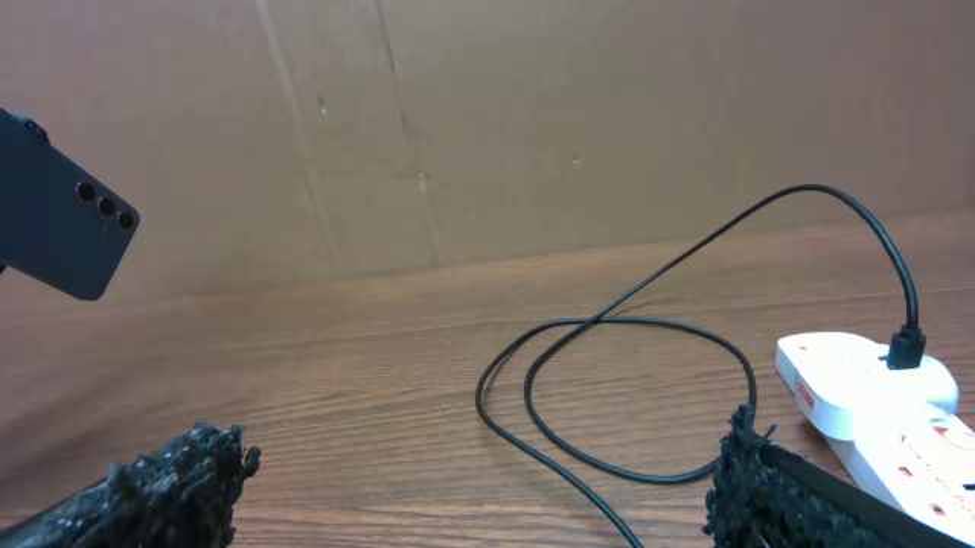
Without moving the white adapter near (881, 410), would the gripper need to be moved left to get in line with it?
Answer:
No.
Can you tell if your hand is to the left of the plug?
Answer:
Yes.
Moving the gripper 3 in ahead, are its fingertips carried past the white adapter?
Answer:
No.
